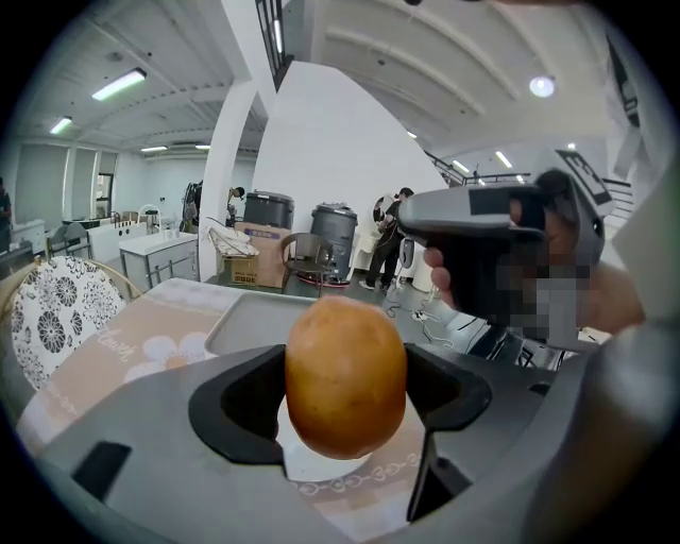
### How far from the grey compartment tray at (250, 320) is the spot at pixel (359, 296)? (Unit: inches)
70.7 inches

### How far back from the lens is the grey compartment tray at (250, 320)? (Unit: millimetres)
311 millimetres

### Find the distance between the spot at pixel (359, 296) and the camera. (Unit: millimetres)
2042 millimetres

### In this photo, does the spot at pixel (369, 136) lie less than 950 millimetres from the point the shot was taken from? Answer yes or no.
No

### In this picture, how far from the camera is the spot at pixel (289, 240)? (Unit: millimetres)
1596 millimetres

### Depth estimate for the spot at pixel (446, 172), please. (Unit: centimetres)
434.2 centimetres

